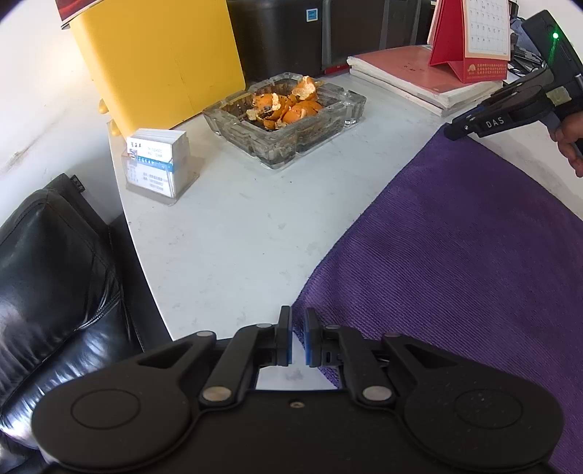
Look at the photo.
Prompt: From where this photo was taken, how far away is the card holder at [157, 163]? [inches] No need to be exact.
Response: 10 in.

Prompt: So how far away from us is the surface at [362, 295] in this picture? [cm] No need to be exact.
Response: 18 cm.

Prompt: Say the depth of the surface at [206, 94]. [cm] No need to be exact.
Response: 34 cm.

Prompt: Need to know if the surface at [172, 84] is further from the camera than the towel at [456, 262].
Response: Yes.

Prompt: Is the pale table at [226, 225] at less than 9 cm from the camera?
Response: No.

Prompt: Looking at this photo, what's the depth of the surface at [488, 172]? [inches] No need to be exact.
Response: 9 in.

